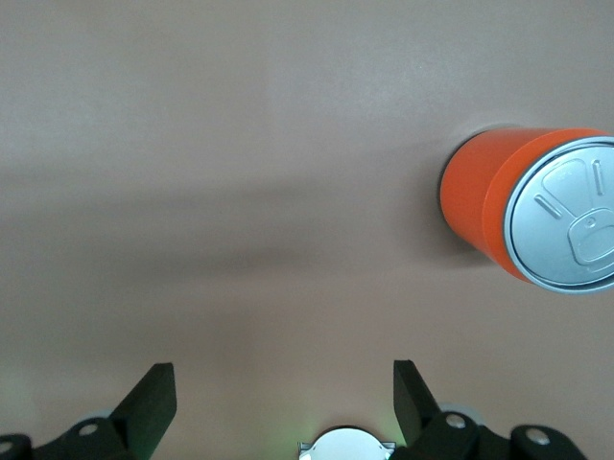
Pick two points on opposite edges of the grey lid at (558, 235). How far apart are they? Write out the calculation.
True span ≈ 15.2 cm
Edges: (558, 147), (558, 291)
Span in the image = 291 − 147 = 144 px
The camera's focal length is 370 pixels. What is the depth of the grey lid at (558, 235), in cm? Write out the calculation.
Distance from the camera = focal length × true span ÷ span in the image = 370 × 15.2 ÷ 144 = 39.1 cm
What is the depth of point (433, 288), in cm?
61.6
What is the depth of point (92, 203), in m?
0.608
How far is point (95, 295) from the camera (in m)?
0.651
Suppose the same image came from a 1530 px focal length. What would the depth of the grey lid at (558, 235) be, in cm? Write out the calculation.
Distance from the camera = focal length × true span ÷ span in the image = 1530 × 15.2 ÷ 144 = 161.5 cm
